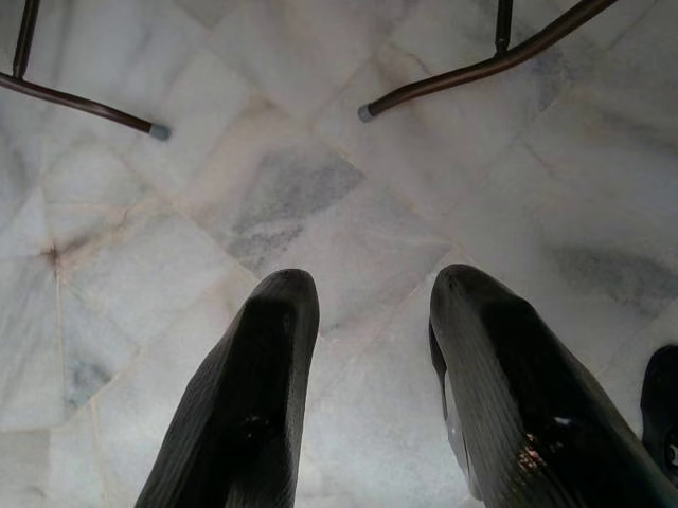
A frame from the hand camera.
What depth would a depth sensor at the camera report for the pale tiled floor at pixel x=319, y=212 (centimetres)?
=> 74.7cm
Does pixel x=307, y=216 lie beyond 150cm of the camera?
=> No
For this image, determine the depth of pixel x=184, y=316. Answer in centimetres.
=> 77.0cm
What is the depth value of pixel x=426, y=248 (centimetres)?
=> 70.6cm
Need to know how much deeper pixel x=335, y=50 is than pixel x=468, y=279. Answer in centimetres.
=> 71.2cm
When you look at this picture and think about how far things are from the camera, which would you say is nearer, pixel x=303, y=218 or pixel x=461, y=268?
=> Pixel x=461, y=268
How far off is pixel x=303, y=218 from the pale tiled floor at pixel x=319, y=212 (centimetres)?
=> 3.0cm
